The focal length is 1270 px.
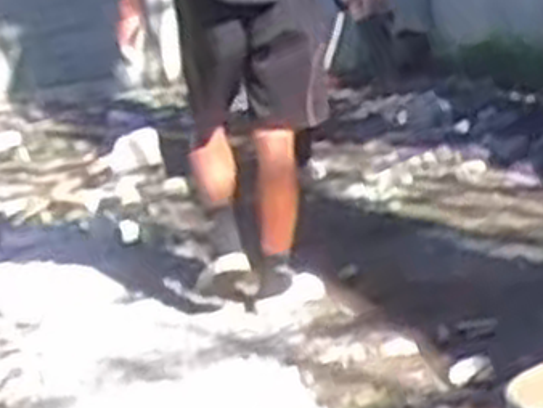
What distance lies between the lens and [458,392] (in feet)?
9.28

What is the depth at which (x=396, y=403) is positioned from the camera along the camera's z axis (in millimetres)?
2840

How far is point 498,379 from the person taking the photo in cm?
290.7

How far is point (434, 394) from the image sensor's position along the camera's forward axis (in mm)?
2857
